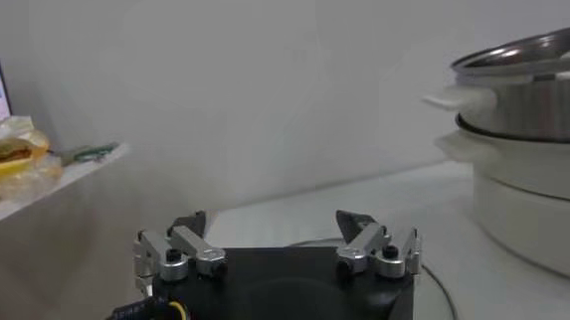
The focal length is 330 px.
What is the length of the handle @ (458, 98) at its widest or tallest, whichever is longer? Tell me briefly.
Around 7.7 cm long.
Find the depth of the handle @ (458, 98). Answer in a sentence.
That's 34.0 cm.
